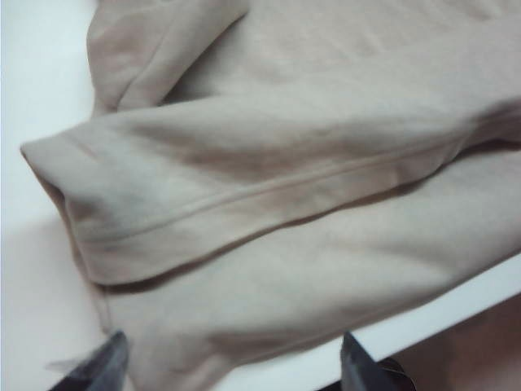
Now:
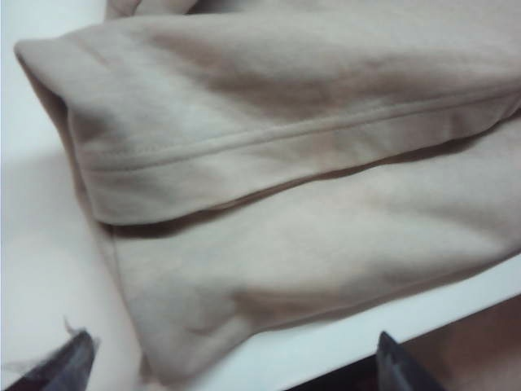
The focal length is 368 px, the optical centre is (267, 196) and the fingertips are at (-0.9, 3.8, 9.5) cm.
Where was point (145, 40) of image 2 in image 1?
[127, 132]
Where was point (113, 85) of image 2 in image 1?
[102, 174]
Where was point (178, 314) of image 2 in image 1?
[162, 358]
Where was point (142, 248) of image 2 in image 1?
[130, 301]
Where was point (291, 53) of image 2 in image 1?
[251, 130]
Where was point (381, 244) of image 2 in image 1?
[339, 282]
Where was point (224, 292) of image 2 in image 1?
[201, 336]
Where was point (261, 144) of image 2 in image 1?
[231, 203]
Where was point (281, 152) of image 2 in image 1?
[248, 208]
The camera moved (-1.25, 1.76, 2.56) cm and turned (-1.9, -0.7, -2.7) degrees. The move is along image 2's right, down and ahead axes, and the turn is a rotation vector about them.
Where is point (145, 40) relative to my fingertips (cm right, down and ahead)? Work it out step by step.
Same point in image 1: (127, 132)
Lens distortion: small
With the camera's turn undone = (127, 132) rotated by (1.9, 0.7, 2.7) degrees = (135, 113)
Disparity in y = 113 - 40 = 73 px
Pixels from centre = 113 - 196 = -83 px
Depth = (focal length * move down - pixels from centre * move ahead) / disparity = (368 * 1.76 - (-83) * 2.56) / 73 = (647.68 - (-212.48)) / 73 = 860.16 / 73 = 11.8 cm
Right of the camera = (x - centre x) * depth / focal length = (145 - 267) * 11.8 / 368 = -3.9 cm
Down from the camera = (y - centre y) * depth / focal length = (40 - 196) * 11.8 / 368 = -5.0 cm
Offset = (right, down, depth) - fingertips = (-3.9, -5.0, 11.8) - (-0.9, 3.8, 9.5) = (-3.0, -8.8, 2.3) cm
Would closing now pinch that exact spot? no
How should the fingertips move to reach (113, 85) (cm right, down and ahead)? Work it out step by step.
Same point in image 1: (102, 174)
Lens distortion: small
With the camera's turn undone = (102, 174) rotated by (1.9, 0.7, 2.7) degrees = (108, 154)
Disparity in y = 154 - 85 = 69 px
Pixels from centre = 154 - 196 = -42 px
Depth = (focal length * move down - pixels from centre * move ahead) / disparity = (368 * 1.76 - (-42) * 2.56) / 69 = (647.68 - (-107.52)) / 69 = 755.2 / 69 = 10.9 cm
Right of the camera = (x - centre x) * depth / focal length = (113 - 267) * 10.9 / 368 = -4.6 cm
Down from the camera = (y - centre y) * depth / focal length = (85 - 196) * 10.9 / 368 = -3.3 cm
Offset = (right, down, depth) - fingertips = (-4.6, -3.3, 10.9) - (-0.9, 3.8, 9.5) = (-3.7, -7.1, 1.4) cm
Would closing now pinch that exact spot? no
